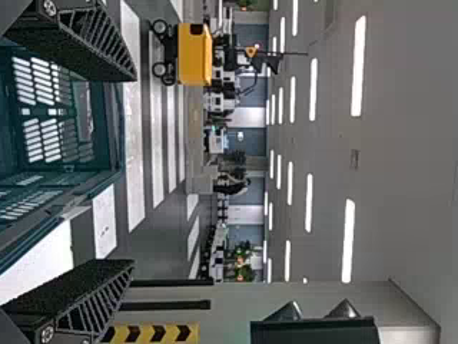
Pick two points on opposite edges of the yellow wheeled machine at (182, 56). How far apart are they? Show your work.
Physical size ≈ 73.5 cm
Edges: (182, 23), (182, 83)
Apparent size = 83 - 23 = 60 px
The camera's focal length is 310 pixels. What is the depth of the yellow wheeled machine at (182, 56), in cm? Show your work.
Depth = focal length * physical size / apparent size = 310 * 73.5 / 60 = 379.8 cm
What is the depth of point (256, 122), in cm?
1243.0
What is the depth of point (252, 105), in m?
12.348
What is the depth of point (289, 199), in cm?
872.3
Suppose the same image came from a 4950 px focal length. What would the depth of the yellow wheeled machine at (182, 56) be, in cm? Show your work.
Depth = focal length * physical size / apparent size = 4950 * 73.5 / 60 = 6063.8 cm
